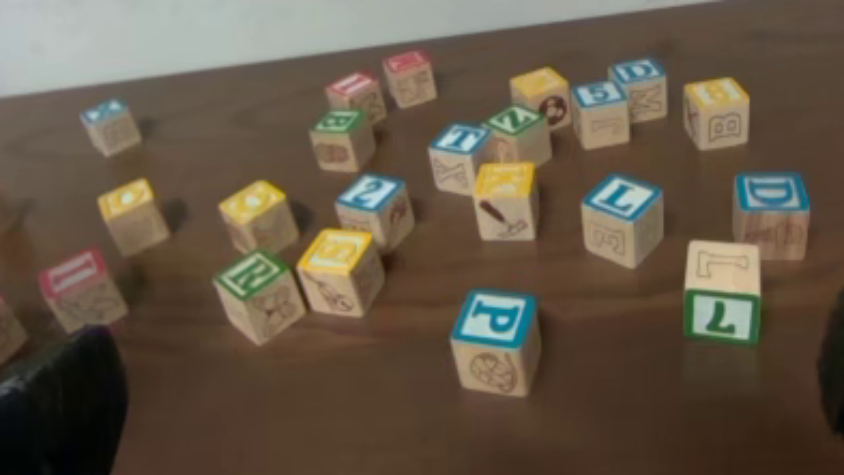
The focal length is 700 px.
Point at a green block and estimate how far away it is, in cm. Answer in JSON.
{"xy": [720, 312], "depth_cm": 28.9}
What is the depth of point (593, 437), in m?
0.270
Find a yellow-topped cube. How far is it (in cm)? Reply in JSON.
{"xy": [338, 265], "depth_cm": 33.4}
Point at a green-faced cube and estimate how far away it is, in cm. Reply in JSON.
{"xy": [256, 286], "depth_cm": 32.9}
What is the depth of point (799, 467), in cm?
24.7
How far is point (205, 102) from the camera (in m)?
0.590
